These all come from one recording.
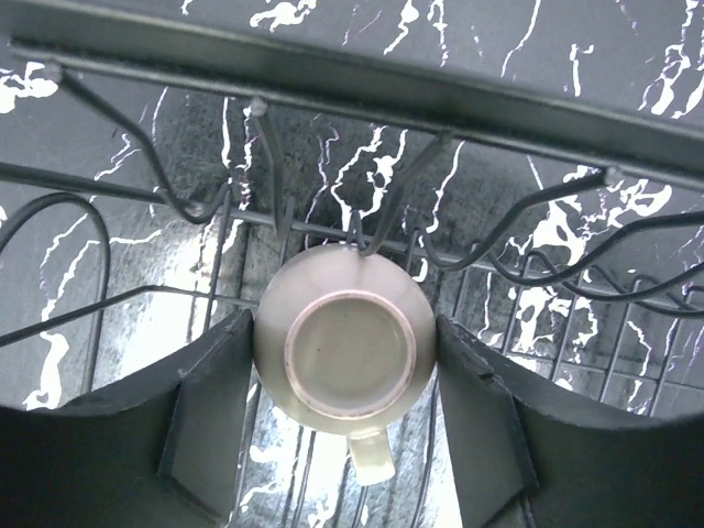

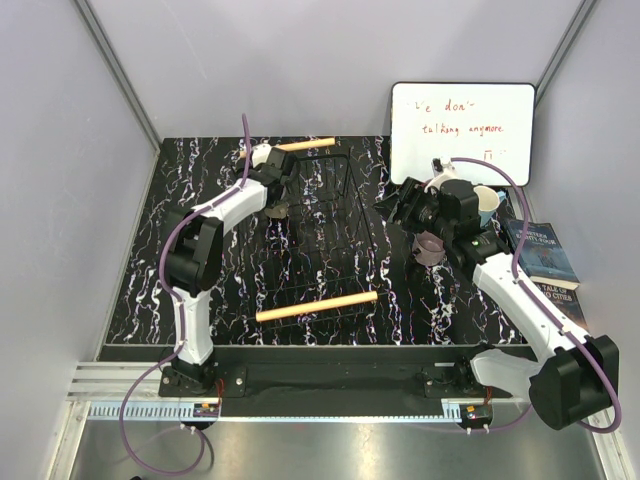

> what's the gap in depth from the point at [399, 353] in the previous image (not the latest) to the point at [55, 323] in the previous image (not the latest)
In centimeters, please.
7 centimetres
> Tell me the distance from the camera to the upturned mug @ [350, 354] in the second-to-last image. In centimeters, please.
12 centimetres
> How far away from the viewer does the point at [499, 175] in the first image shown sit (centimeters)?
21 centimetres
